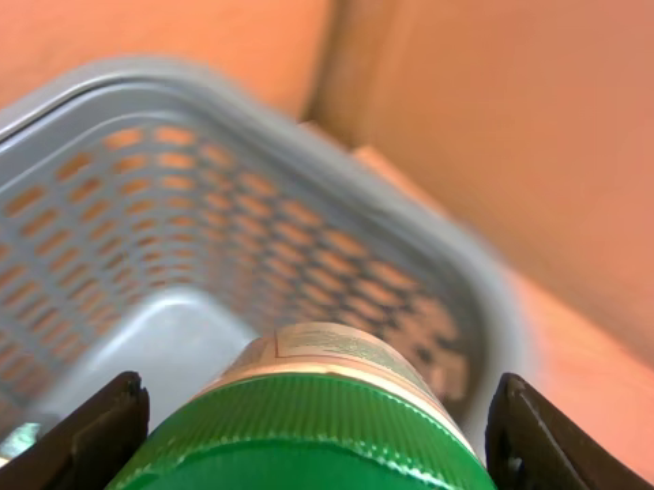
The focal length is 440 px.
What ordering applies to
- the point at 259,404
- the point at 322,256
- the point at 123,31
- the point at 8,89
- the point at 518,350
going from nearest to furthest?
the point at 259,404 < the point at 518,350 < the point at 322,256 < the point at 8,89 < the point at 123,31

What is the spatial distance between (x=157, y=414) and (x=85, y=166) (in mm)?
237

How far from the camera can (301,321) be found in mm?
373

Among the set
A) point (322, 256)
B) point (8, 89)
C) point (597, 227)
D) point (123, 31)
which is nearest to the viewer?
point (322, 256)

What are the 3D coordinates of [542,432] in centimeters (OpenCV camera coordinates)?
(3.3, 2.9, 7.0)

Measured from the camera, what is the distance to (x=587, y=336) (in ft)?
1.879

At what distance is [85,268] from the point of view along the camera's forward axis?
33.8cm

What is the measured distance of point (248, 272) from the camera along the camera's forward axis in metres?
0.371

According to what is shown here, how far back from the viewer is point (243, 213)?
32.3cm

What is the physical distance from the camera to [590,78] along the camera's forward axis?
0.440 meters

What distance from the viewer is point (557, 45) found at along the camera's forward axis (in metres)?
0.442

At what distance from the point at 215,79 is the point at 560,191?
1.395 ft

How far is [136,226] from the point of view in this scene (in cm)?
35.9

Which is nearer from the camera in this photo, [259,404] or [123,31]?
[259,404]

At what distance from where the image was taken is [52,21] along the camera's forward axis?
357 millimetres

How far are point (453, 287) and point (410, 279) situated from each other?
0.093ft

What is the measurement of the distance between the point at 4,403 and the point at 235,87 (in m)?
0.309

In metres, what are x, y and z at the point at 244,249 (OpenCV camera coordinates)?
(-0.067, 0.004, 0.353)

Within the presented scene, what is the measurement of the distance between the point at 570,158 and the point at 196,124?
0.409m

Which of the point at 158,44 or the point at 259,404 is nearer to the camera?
the point at 259,404

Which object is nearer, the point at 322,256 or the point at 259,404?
the point at 259,404

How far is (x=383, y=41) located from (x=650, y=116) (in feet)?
1.005

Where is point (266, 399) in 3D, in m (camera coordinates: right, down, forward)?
(-0.009, 0.024, 0.067)
